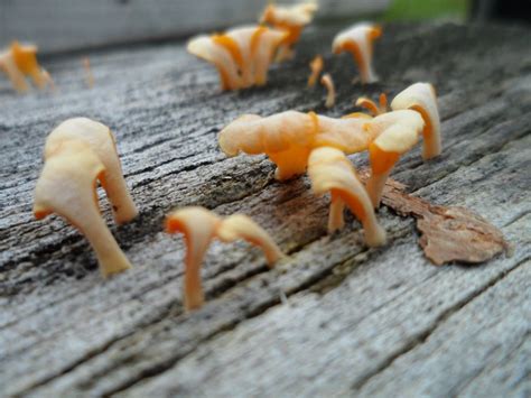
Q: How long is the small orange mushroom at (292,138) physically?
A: 0.7 inches.
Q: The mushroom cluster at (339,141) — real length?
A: 0.9 inches.
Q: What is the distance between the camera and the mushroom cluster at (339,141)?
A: 3.2 inches.
